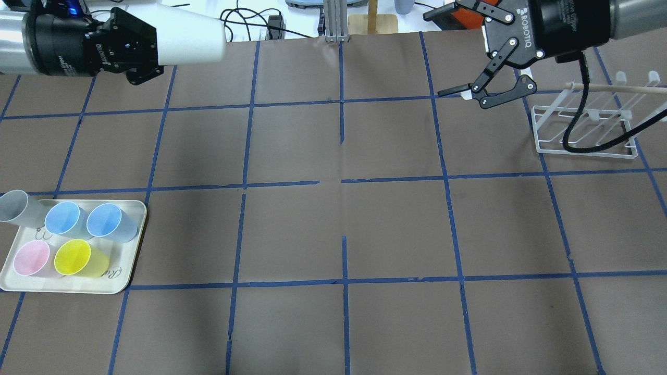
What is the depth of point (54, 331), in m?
0.775
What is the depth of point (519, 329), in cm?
72.6
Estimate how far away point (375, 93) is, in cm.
98.8
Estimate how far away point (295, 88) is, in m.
1.003
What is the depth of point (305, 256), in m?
0.808
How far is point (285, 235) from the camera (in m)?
0.834
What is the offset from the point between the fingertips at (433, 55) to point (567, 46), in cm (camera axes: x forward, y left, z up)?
-8.0, -11.2, -2.0
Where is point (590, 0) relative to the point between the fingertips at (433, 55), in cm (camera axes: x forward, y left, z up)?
-11.1, -11.3, 1.1
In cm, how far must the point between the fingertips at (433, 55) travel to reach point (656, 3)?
20.4
